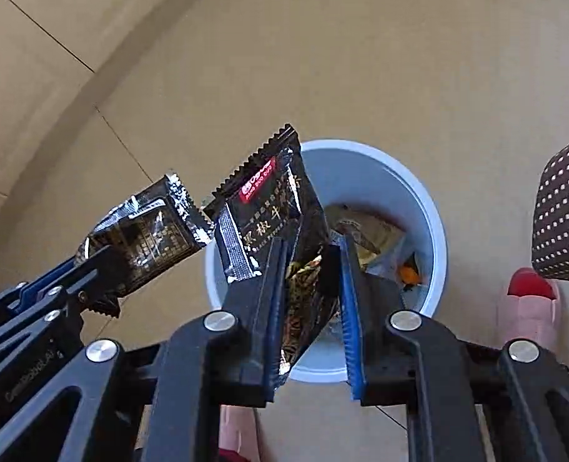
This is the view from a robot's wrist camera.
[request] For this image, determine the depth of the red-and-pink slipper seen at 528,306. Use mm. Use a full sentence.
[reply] The estimated depth of the red-and-pink slipper seen at 528,306 from the camera is 471 mm.
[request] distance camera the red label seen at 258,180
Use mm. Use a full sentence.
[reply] Looking through the camera, the red label seen at 258,180 is about 153 mm away.
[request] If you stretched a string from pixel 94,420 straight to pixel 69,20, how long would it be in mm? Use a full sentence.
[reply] The Euclidean distance from pixel 94,420 to pixel 69,20 measures 929 mm.
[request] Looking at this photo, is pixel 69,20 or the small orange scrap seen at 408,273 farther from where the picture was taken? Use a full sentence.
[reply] Between pixel 69,20 and the small orange scrap seen at 408,273, the more distant from the lens is pixel 69,20.
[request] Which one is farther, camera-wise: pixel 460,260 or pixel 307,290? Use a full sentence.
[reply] Comparing how far pixel 460,260 and pixel 307,290 are from the camera, the farther is pixel 460,260.
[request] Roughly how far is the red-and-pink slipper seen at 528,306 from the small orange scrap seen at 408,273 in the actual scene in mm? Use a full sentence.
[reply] The small orange scrap seen at 408,273 lies at a distance from the red-and-pink slipper seen at 528,306 of about 191 mm.
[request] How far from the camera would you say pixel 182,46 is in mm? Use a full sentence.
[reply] Measured from the camera, pixel 182,46 is 864 mm away.
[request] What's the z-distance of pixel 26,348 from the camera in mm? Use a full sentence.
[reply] In camera coordinates, pixel 26,348 has a depth of 92 mm.
